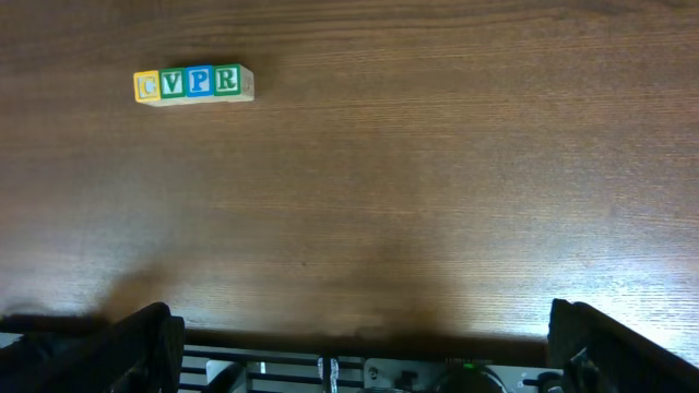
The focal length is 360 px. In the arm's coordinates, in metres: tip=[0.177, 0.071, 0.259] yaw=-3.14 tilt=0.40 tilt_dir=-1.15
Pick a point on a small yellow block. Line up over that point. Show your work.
Small yellow block: pixel (146, 81)
Spot straight below the gripper: (392, 212)
Error right in the picture ≈ -0.254 m
Error up in the picture ≈ 0.133 m
Picture right, in the arm's axes = (cos(yaw), sin(yaw)) = (cos(-3.14), sin(-3.14)) = (-1.000, -0.002)
Picture up, in the arm's axes = (-sin(yaw), cos(yaw)) = (0.002, -1.000)
Move = error right × picture right + error up × picture up = -0.254 × (-1.000, -0.002) + 0.133 × (0.002, -1.000) = (0.254, -0.132) m
New position = tip + move = (0.177, 0.071) + (0.254, -0.132) = (0.431, -0.061) m
Distance to move = √(0.254² + (-0.132)²) = 0.286 m
Lined up to begin with (within 0.02 m)? 0.286 ≥ 0.02, so no
